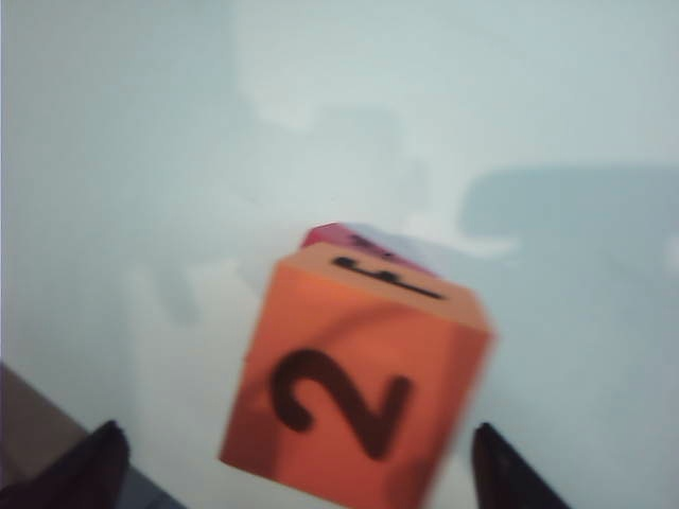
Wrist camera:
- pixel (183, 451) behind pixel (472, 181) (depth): 3.6 cm
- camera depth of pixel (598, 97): 17.8 cm
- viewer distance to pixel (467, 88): 18.6 cm
